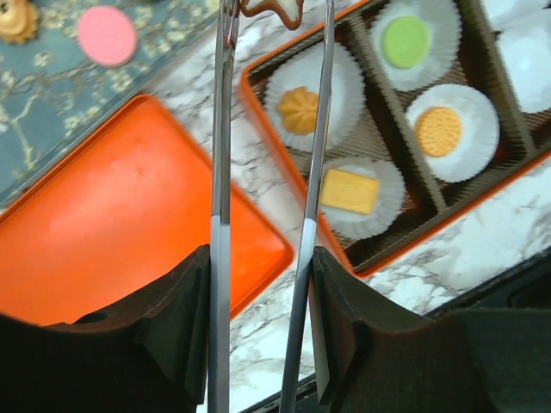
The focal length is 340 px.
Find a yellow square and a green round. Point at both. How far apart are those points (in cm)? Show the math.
Yellow square: pixel (347, 191), depth ≈ 31.9 cm
Green round: pixel (406, 39), depth ≈ 30.9 cm
Offset in the image plane ≈ 15.0 cm
Depth offset = 31.9 − 30.9 = 1.0 cm
Straight-line distance = √(offset in the image plane² + depth offset²) = √(15.0² + 1.0²) = 15.0 cm
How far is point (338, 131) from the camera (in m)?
0.31
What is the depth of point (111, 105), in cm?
28.1
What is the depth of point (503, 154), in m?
0.33
